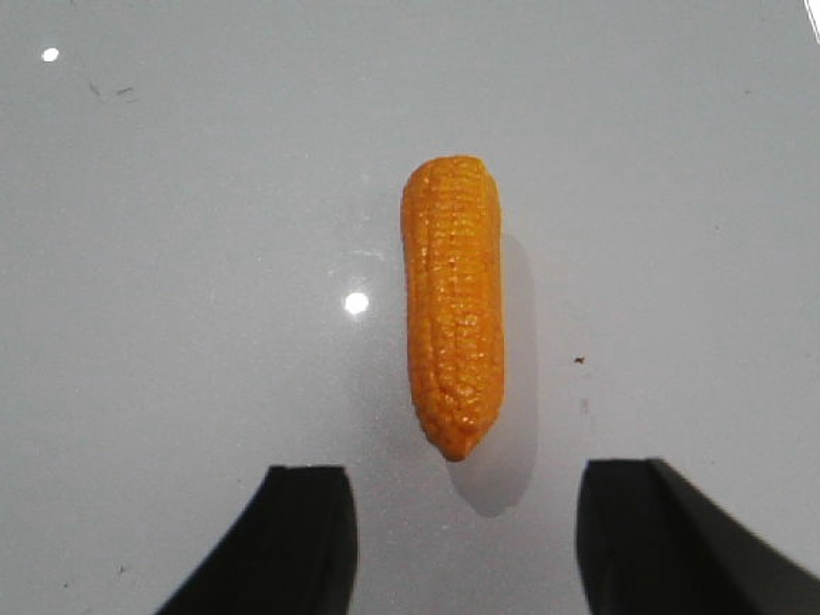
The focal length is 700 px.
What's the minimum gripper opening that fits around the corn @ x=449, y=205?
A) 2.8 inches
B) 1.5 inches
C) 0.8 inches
B
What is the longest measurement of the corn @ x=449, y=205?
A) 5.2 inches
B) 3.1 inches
A
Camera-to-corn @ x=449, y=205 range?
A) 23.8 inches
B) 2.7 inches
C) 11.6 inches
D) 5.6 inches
C
